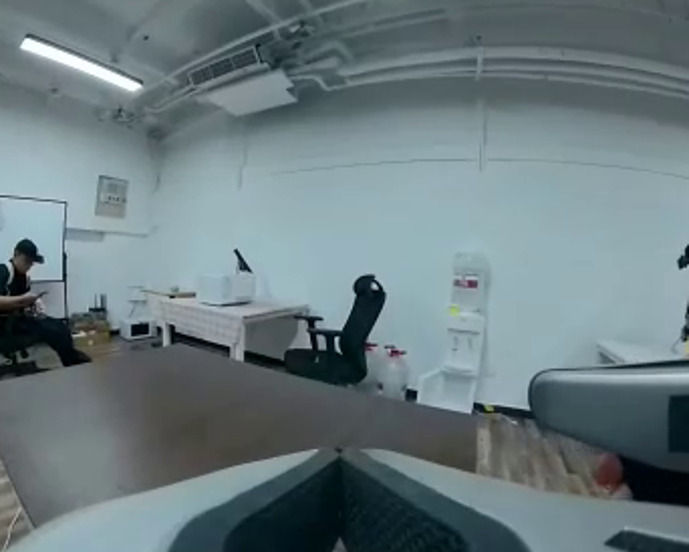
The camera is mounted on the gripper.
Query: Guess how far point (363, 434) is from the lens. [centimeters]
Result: Roughly 64.5cm from the viewpoint.
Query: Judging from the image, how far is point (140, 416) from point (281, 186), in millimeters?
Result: Best guess: 2829mm.
